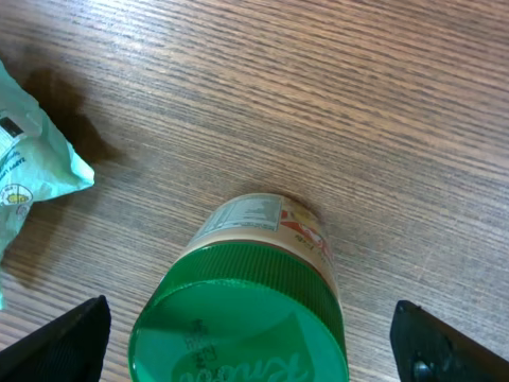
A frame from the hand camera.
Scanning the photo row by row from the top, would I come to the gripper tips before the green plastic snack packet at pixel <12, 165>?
No.
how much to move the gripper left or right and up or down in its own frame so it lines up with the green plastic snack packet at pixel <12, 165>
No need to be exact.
10 cm to the left, then 2 cm up.
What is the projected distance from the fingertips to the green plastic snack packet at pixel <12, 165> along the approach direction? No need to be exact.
Approximately 6 cm.
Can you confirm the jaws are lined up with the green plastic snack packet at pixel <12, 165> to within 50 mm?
no
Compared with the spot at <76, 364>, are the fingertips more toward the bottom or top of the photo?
Top.
